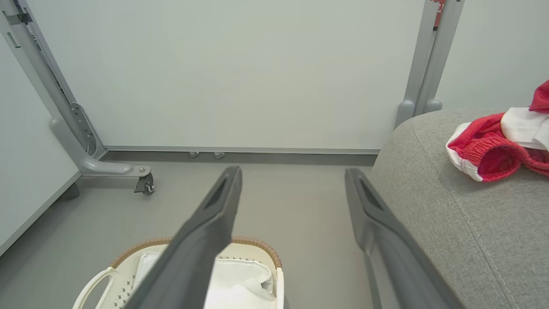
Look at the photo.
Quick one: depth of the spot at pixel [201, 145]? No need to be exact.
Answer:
Approx. 83 centimeters.
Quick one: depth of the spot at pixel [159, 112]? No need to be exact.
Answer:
Approx. 78 centimeters.
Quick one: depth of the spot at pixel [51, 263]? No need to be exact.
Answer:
Approx. 63 centimeters.
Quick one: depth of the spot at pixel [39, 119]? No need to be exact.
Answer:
Approx. 65 centimeters.
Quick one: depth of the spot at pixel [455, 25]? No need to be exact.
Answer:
Approx. 55 centimeters.
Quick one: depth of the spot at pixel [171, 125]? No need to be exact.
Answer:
Approx. 80 centimeters.
